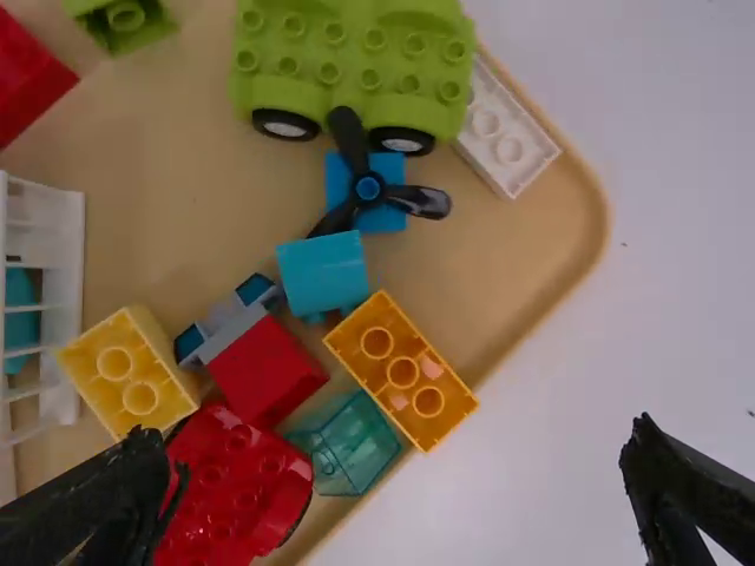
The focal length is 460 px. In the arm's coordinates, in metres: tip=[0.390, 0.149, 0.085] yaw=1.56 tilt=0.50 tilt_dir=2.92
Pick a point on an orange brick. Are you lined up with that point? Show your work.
Orange brick: at (402, 369)
Spot straight below the gripper: (363, 381)
Gap right in the picture ≈ 0.016 m
Gap up in the picture ≈ 0.004 m
Picture right, in the arm's axes = (cos(yaw), sin(yaw)) = (cos(1.56), sin(1.56)) = (0.011, 1.000)
Picture up, in the arm's axes = (-sin(yaw), cos(yaw)) = (-1.000, 0.011)
Move = gap right · picture right + gap up · picture up = 0.016 · (0.011, 1.000) + 0.004 · (-1.000, 0.011) = (-0.004, 0.016) m
Target = tip + move = (0.390, 0.149) + (-0.004, 0.016) = (0.386, 0.165) m
Length of the move = √((-0.004)² + 0.016²) = 0.016 m
Lined up (within 0.02 m)? 0.016 < 0.02, so yes
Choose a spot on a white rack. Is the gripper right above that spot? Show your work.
White rack: at (66, 302)
Spot straight below the gripper: (363, 381)
Gap right in the picture ≈ -0.121 m
Gap up in the picture ≈ 0.033 m
Picture right, in the arm's axes = (cos(yaw), sin(yaw)) = (cos(1.56), sin(1.56)) = (0.011, 1.000)
Picture up, in the arm's axes = (-sin(yaw), cos(yaw)) = (-1.000, 0.011)
Move = gap right · picture right + gap up · picture up = -0.121 · (0.011, 1.000) + 0.033 · (-1.000, 0.011) = (-0.034, -0.121) m
Target = tip + move = (0.390, 0.149) + (-0.034, -0.121) = (0.356, 0.028) m
Length of the move = √((-0.034)² + (-0.121)²) = 0.126 m
Lined up (within 0.02 m)? 0.126 ≥ 0.02, so no
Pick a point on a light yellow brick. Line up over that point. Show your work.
Light yellow brick: at (126, 375)
Spot straight below the gripper: (363, 381)
Gap right in the picture ≈ -0.090 m
Gap up in the picture ≈ 0.004 m
Picture right, in the arm's axes = (cos(yaw), sin(yaw)) = (cos(1.56), sin(1.56)) = (0.011, 1.000)
Picture up, in the arm's axes = (-sin(yaw), cos(yaw)) = (-1.000, 0.011)
Move = gap right · picture right + gap up · picture up = -0.090 · (0.011, 1.000) + 0.004 · (-1.000, 0.011) = (-0.005, -0.090) m
Target = tip + move = (0.390, 0.149) + (-0.005, -0.090) = (0.385, 0.059) m
Length of the move = √((-0.005)² + (-0.090)²) = 0.090 m
Lined up before moving (within 0.02 m)? 0.090 ≥ 0.02, so no
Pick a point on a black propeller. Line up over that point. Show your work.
Black propeller: at (367, 188)
Spot straight below the gripper: (363, 381)
Gap right in the picture ≈ 0.001 m
Gap up in the picture ≈ 0.076 m
Picture right, in the arm's axes = (cos(yaw), sin(yaw)) = (cos(1.56), sin(1.56)) = (0.011, 1.000)
Picture up, in the arm's axes = (-sin(yaw), cos(yaw)) = (-1.000, 0.011)
Move = gap right · picture right + gap up · picture up = 0.001 · (0.011, 1.000) + 0.076 · (-1.000, 0.011) = (-0.076, 0.002) m
Target = tip + move = (0.390, 0.149) + (-0.076, 0.002) = (0.314, 0.151) m
Length of the move = √((-0.076)² + 0.002²) = 0.076 m
Lined up before moving (within 0.02 m)? 0.076 ≥ 0.02, so no
